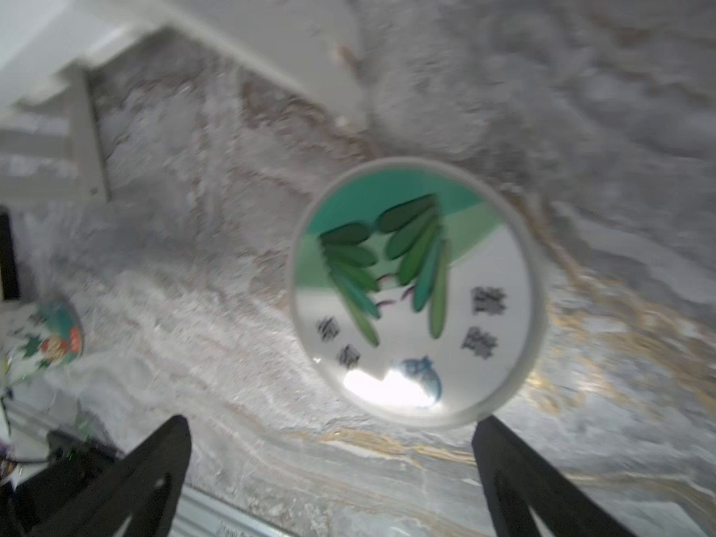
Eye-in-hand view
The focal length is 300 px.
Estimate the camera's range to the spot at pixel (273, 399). The camera is separated from the spot at pixel (273, 399) by 9.7 in.
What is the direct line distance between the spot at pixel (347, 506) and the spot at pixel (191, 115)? The Euclidean distance from the spot at pixel (347, 506) to the spot at pixel (191, 115) measures 12.2 in.
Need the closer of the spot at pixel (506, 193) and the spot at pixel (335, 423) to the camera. Weighing the spot at pixel (506, 193) against the spot at pixel (335, 423) for camera distance, the nearer is the spot at pixel (506, 193).
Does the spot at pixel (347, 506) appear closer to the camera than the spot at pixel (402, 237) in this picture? No.
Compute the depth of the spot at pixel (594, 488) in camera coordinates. The distance from the camera to the spot at pixel (594, 488) comes out to 6.7 in.
